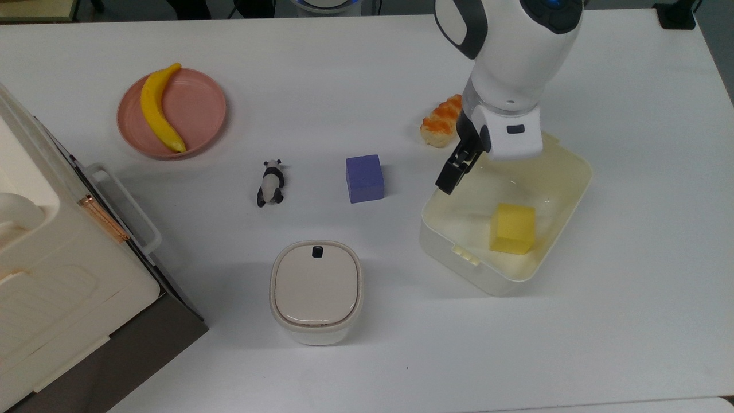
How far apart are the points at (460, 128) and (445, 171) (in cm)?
6.4
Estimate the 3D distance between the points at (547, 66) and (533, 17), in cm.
6.0
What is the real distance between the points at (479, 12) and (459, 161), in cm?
21.1
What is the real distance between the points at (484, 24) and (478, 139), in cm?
16.7
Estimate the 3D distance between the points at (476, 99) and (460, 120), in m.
0.072
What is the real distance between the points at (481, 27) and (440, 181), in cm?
24.6
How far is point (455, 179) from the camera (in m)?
0.711
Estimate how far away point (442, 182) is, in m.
0.736
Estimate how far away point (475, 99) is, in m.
0.610
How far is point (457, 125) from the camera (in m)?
0.696
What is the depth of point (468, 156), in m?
0.706
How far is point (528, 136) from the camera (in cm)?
60.6
